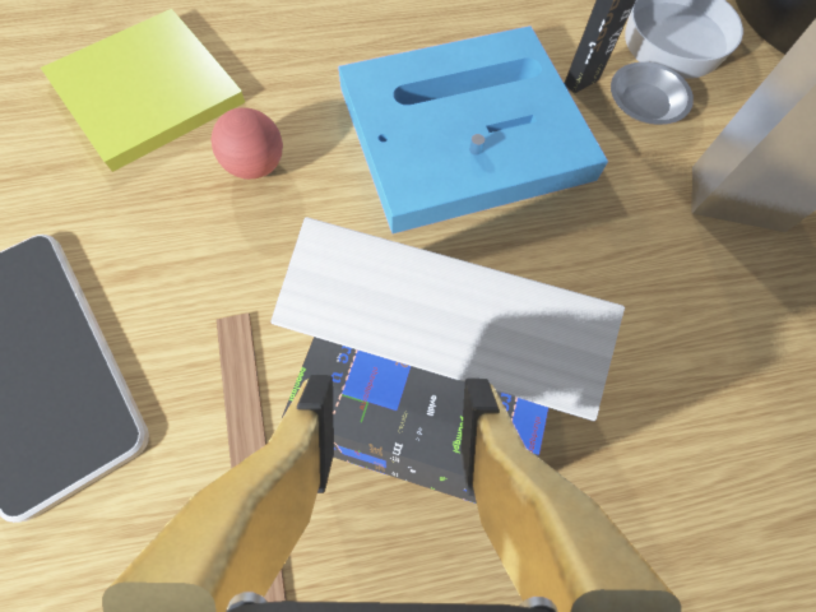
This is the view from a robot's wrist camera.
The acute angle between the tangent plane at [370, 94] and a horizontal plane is 0°.
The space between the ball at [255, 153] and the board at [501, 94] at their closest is 4.6 centimetres.
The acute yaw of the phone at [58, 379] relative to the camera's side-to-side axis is 56°.
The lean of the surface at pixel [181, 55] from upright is 90°.
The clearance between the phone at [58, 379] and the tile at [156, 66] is 5.3 centimetres.
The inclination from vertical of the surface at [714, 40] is 90°.
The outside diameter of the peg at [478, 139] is 0.8 centimetres.
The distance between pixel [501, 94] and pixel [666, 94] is 11.8 centimetres.
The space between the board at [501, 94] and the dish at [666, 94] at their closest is 3.2 centimetres.
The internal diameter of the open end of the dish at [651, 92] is 4.7 centimetres.
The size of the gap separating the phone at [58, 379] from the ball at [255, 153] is 9.9 centimetres.
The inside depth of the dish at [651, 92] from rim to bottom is 0.8 centimetres.
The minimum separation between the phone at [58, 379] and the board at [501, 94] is 16.2 centimetres.
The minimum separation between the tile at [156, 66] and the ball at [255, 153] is 2.9 centimetres.
